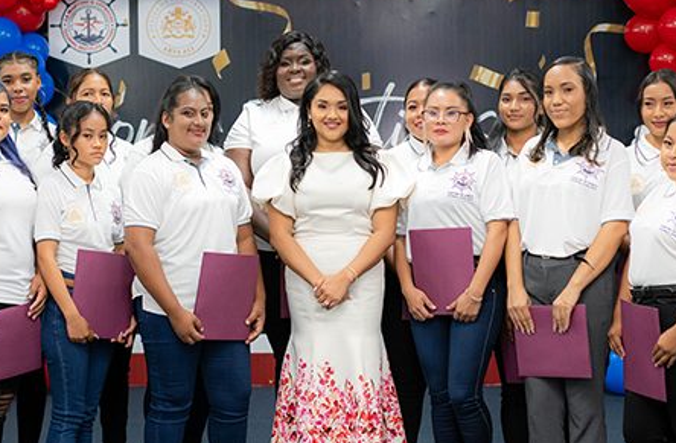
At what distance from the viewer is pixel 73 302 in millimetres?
3728

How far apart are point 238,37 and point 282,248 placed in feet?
8.39

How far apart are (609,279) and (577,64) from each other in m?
0.66

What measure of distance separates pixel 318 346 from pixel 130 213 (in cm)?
72

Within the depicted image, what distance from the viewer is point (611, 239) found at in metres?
3.58

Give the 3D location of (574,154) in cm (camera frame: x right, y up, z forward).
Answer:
(71, 20, 361)

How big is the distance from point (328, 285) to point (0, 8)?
289 centimetres

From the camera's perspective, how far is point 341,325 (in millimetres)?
3810

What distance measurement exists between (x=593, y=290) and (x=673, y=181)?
415 mm

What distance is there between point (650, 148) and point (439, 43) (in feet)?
7.20

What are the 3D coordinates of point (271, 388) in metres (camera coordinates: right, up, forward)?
(-0.34, -0.86, 6.19)

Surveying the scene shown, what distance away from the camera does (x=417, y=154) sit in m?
3.98

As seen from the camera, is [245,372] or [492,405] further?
[492,405]

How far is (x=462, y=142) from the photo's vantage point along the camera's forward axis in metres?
3.81

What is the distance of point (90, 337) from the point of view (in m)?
3.74

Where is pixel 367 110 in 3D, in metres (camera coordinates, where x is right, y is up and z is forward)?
(0.15, 0.57, 6.16)

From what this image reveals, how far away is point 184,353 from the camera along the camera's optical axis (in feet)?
12.4

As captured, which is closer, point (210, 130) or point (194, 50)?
point (210, 130)

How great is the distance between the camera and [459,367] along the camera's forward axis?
12.3 ft

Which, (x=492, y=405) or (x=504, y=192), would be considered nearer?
(x=504, y=192)

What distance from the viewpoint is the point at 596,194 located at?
11.8 ft
